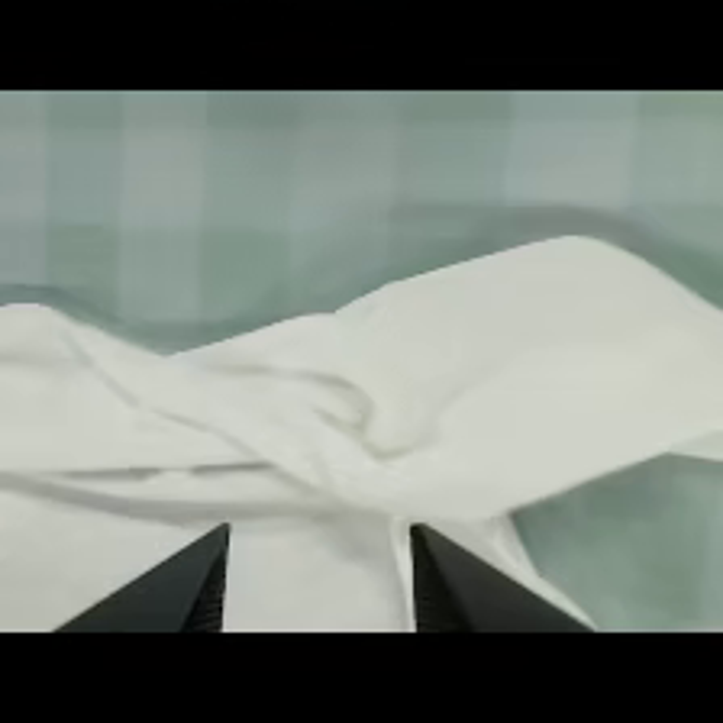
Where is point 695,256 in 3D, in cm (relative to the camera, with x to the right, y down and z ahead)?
(12.2, -4.7, 23.8)

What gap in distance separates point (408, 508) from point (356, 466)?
0.025 metres

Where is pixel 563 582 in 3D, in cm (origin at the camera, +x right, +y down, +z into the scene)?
(9.0, 6.5, 26.6)

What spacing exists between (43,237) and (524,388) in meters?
0.218

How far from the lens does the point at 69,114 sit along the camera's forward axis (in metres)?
0.318

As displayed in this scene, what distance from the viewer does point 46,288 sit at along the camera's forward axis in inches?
13.14

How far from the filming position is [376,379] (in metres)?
0.279

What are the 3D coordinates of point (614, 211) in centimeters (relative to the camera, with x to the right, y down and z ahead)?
(10.0, -6.3, 24.6)

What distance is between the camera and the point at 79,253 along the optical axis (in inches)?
12.80

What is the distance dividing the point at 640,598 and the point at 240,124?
23.0 cm

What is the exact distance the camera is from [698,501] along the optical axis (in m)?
0.247

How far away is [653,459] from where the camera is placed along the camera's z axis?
9.85 inches

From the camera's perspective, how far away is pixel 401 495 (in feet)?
0.921

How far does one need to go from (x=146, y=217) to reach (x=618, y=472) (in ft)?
0.689

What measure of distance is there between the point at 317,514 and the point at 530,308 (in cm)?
11.4

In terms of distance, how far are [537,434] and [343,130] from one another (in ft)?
0.433

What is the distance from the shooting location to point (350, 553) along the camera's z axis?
29.5 centimetres

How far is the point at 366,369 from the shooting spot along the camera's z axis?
0.917 ft
